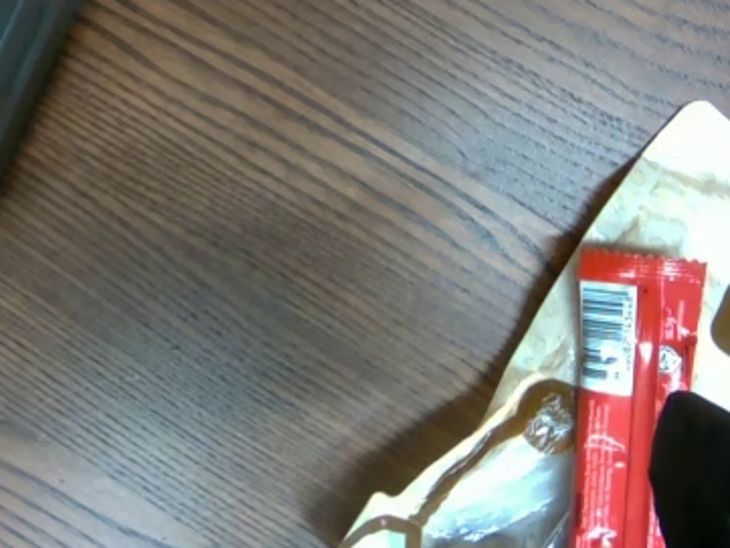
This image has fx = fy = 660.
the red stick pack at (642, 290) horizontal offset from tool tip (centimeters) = right by 10.3
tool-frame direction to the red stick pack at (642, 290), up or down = down
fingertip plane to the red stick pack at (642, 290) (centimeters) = 9.1
